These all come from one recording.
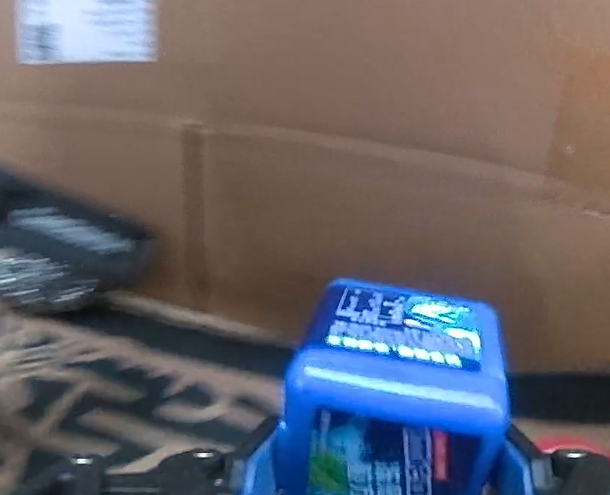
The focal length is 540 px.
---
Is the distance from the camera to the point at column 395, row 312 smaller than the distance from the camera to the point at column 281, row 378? Yes
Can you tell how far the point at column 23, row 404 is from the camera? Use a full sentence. In this image, the depth of the point at column 23, row 404 is roughly 19.1 centimeters.
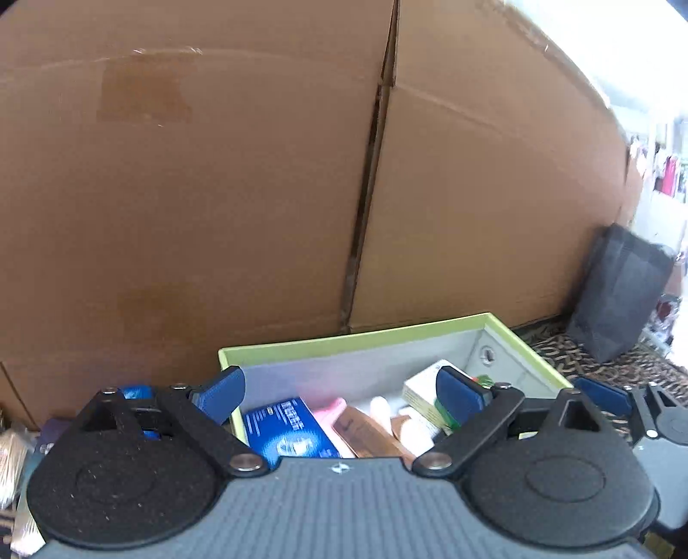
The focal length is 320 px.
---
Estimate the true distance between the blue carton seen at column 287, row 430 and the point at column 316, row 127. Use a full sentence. Going straight from the blue carton seen at column 287, row 430 to the point at column 316, row 127 covers 22.5 centimeters.
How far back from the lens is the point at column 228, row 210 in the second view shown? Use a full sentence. In camera coordinates, the point at column 228, row 210 in the second view shown has a depth of 21.3 centimeters.
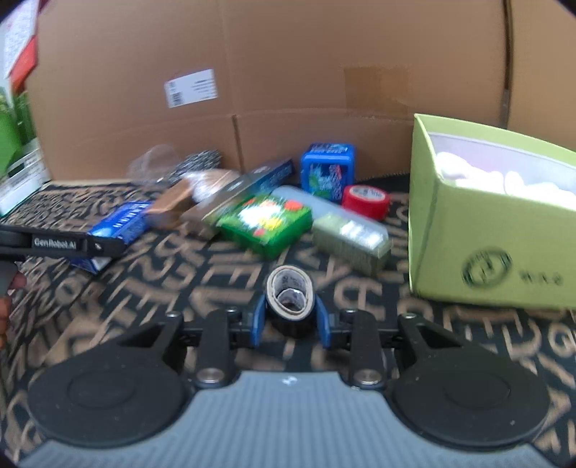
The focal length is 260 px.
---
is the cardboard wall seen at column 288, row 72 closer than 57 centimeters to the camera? Yes
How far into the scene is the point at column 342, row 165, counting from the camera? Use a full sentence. The depth at the point at column 342, row 165 is 25.7 centimeters.
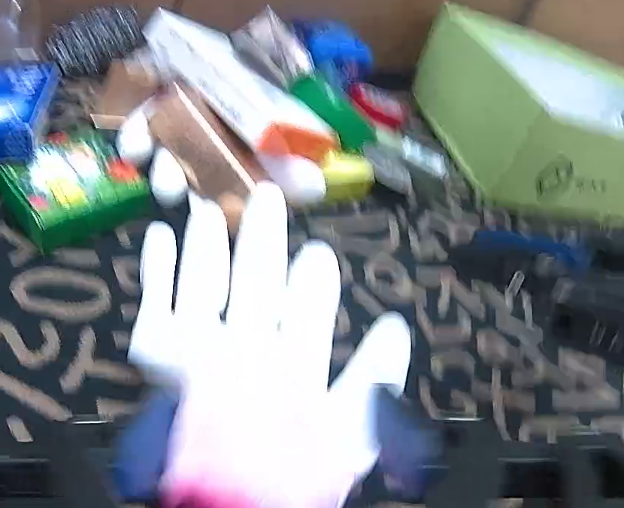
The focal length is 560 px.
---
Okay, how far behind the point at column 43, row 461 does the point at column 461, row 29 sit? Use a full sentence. Compared with the point at column 43, row 461, the point at column 461, row 29 is farther from the lens by 33.8 centimeters.
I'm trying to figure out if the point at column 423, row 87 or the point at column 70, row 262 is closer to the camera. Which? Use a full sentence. Of the point at column 423, row 87 and the point at column 70, row 262, the camera is closer to the point at column 70, row 262.
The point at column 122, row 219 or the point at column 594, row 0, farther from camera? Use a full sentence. When the point at column 122, row 219 and the point at column 594, row 0 are compared by camera distance, the farther is the point at column 594, row 0.
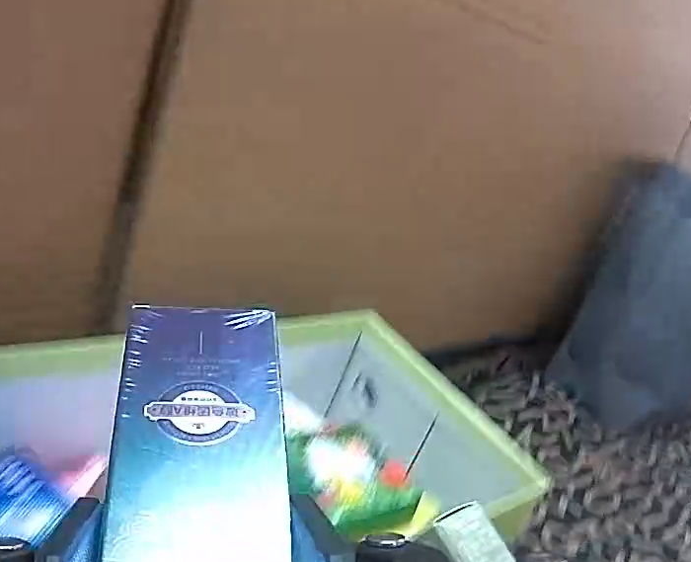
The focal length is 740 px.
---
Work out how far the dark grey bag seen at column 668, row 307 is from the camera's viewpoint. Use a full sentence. Along the camera's viewing axis, the dark grey bag seen at column 668, row 307 is 57.9 centimeters out.
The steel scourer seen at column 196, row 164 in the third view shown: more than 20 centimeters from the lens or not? Yes
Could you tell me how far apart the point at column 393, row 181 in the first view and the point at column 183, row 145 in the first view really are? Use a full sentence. The straight-line distance between the point at column 393, row 181 in the first view and the point at column 183, row 145 in the first view is 9.1 centimeters.
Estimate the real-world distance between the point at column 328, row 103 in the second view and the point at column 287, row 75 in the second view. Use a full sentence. The vector from the point at column 328, row 103 in the second view to the point at column 287, row 75 in the second view has a length of 3.9 centimeters.
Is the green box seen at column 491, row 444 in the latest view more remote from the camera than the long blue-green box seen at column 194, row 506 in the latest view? Yes
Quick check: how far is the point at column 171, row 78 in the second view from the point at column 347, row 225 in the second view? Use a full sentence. The distance of the point at column 171, row 78 in the second view from the point at column 347, row 225 in the second view is about 18.1 centimeters.
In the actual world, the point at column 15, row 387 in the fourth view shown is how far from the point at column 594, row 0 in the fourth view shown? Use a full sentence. The straight-line distance between the point at column 15, row 387 in the fourth view shown and the point at column 594, row 0 in the fourth view shown is 58.4 centimeters.
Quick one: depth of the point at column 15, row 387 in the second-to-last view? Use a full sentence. Along the camera's viewing axis, the point at column 15, row 387 in the second-to-last view is 18.2 centimeters out.
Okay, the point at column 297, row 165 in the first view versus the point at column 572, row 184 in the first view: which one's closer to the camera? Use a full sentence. Looking at the point at column 297, row 165 in the first view and the point at column 572, row 184 in the first view, the camera sits closer to the point at column 572, row 184 in the first view.
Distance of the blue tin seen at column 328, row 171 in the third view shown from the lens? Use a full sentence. The camera sees the blue tin seen at column 328, row 171 in the third view shown at a depth of 26.4 centimeters.
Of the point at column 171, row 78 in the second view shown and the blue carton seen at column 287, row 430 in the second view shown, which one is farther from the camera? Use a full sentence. In terms of distance to the camera, between the blue carton seen at column 287, row 430 in the second view shown and the point at column 171, row 78 in the second view shown the larger belongs to the blue carton seen at column 287, row 430 in the second view shown.
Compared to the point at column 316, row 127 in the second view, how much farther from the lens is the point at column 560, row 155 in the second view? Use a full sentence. The point at column 560, row 155 in the second view is more remote from the camera than the point at column 316, row 127 in the second view by 11.1 centimeters.
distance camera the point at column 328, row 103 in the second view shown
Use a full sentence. From where the picture was taken, the point at column 328, row 103 in the second view shown is about 21.0 centimeters away.
